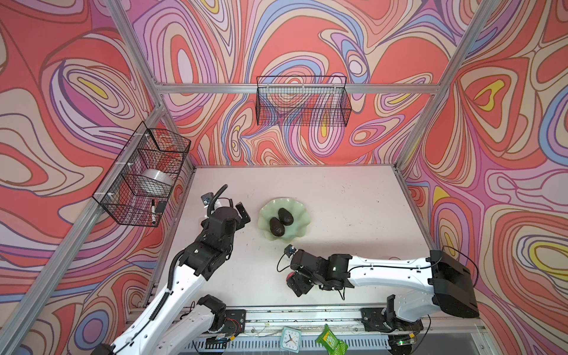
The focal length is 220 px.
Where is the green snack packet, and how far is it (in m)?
(326, 335), 0.711 m
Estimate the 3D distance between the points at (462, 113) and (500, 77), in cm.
16.1
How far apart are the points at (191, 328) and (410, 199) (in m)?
1.13
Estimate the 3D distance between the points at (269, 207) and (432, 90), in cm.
86.7
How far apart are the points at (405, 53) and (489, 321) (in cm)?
99.9
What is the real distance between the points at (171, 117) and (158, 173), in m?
0.39
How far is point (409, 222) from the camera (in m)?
1.02
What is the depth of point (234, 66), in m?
0.88
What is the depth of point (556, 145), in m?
0.54
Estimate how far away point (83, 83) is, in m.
0.60
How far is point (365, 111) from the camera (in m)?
1.04
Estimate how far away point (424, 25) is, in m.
0.78
